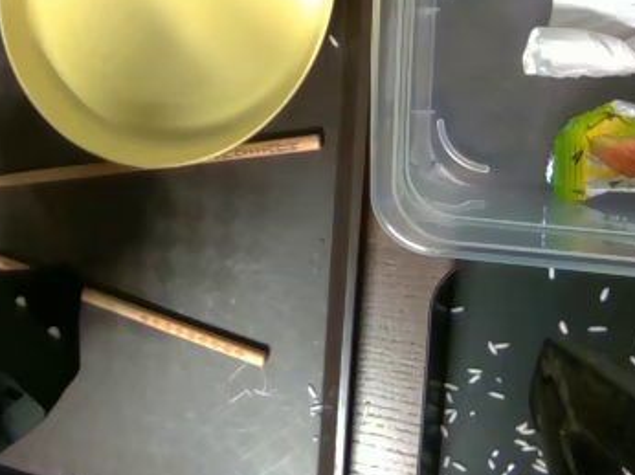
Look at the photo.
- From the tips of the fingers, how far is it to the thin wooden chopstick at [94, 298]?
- Looks like 26.5 centimetres.
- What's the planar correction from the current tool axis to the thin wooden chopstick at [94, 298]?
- You'd move 8.0 centimetres to the left and 13.9 centimetres down.
